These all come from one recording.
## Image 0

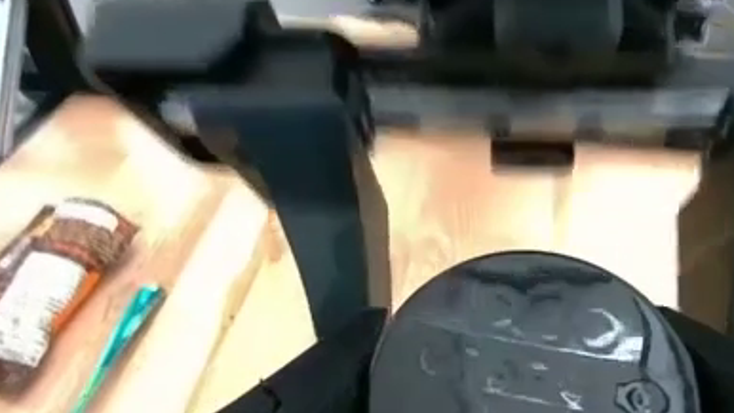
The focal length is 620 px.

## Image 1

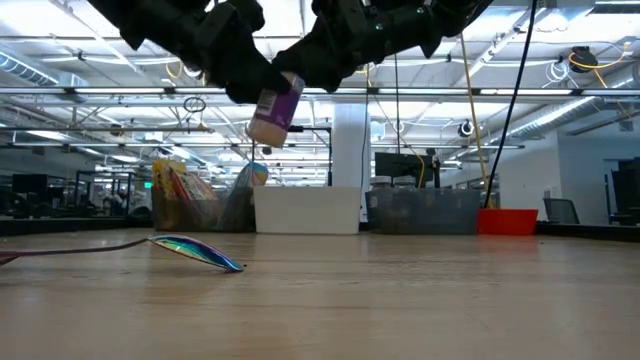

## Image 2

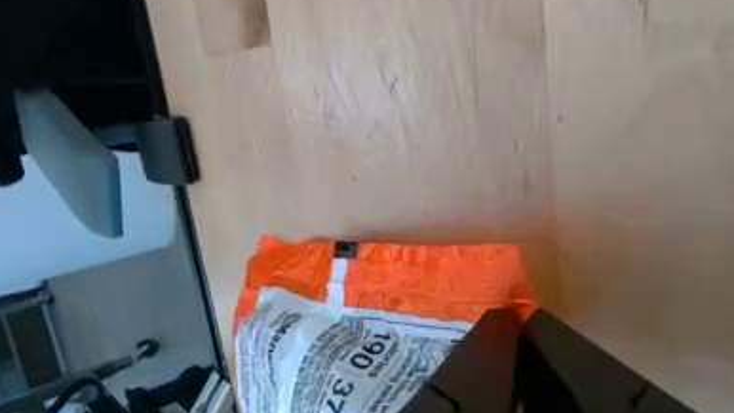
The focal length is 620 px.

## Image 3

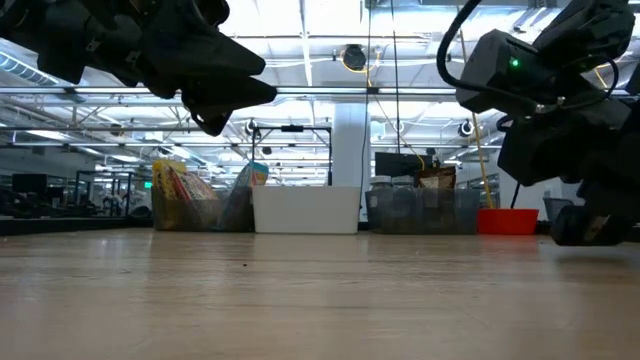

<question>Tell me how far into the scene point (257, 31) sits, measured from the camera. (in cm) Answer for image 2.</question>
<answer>about 18.6 cm</answer>
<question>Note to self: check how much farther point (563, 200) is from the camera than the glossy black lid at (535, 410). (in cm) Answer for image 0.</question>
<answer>about 36.5 cm</answer>
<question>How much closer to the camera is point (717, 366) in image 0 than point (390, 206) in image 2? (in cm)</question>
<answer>7.9 cm</answer>
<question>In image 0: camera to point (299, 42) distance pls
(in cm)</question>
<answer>about 12.2 cm</answer>
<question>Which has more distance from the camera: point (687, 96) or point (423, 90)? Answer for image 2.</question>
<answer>point (423, 90)</answer>
